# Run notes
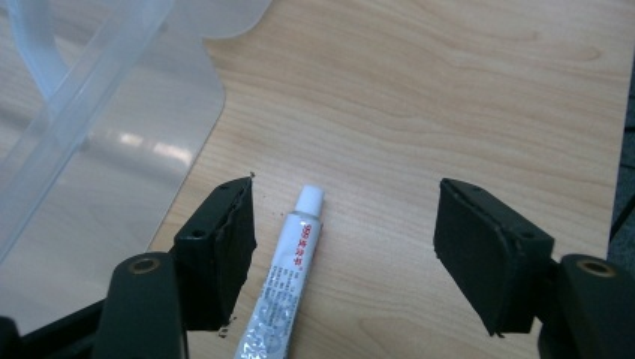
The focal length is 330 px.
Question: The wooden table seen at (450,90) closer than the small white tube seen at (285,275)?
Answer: no

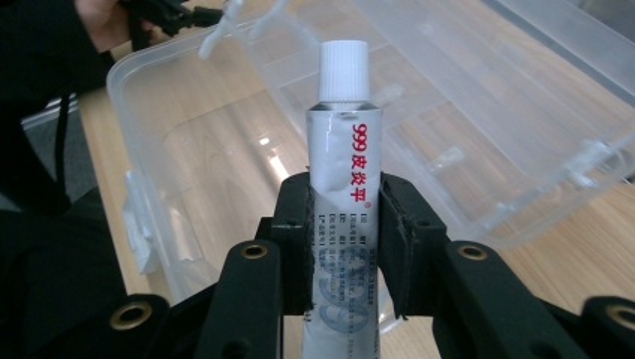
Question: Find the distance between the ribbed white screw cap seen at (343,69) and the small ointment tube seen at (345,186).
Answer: around 3.3cm

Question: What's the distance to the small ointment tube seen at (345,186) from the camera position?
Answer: around 9.3cm

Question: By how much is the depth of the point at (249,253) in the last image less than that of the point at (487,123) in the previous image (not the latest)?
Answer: 13.8cm

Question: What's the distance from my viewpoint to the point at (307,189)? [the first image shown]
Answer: around 18.9cm

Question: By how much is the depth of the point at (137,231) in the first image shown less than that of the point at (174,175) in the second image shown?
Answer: 16.2cm

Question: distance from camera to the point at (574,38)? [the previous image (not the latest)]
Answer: around 22.9cm

